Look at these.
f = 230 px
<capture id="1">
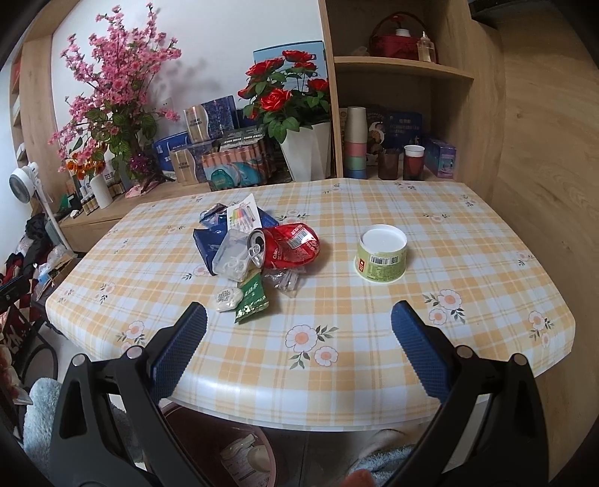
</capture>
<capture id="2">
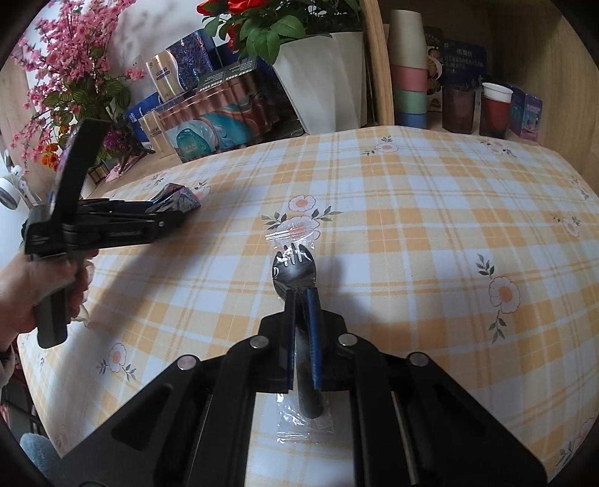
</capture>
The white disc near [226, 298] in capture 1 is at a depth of 30.4cm.
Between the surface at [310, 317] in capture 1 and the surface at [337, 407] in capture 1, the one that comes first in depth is the surface at [337, 407] in capture 1.
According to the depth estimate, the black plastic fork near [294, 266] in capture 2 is 13.4cm from the camera.
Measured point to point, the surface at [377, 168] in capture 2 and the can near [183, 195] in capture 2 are 23.1cm apart.
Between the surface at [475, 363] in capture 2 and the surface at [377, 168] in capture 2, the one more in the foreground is the surface at [475, 363] in capture 2.
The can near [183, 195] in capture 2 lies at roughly 25.4cm from the camera.
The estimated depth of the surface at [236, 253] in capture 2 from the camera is 19.7cm.
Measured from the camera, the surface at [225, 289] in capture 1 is 31.9cm away.
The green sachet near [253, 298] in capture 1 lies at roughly 29.4cm from the camera.
